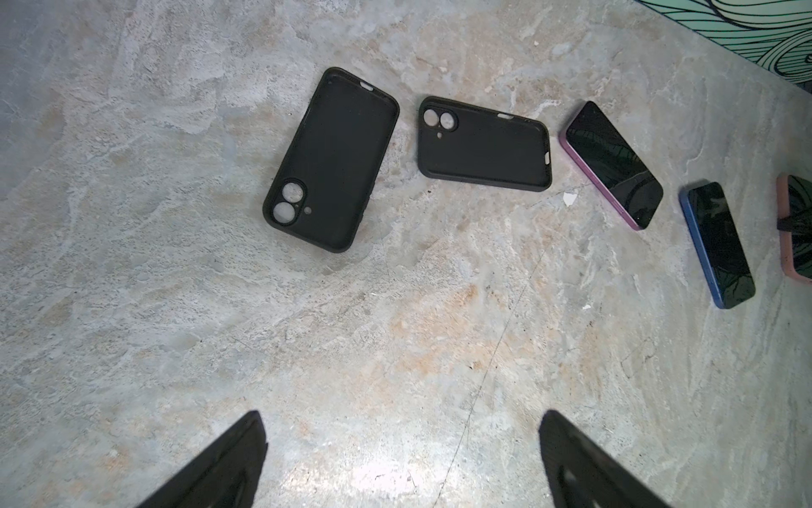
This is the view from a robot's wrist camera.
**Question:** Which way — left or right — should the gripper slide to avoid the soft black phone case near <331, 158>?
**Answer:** right

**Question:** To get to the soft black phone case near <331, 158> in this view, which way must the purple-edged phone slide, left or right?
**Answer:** left

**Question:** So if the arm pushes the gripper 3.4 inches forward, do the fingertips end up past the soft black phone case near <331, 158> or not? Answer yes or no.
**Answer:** No

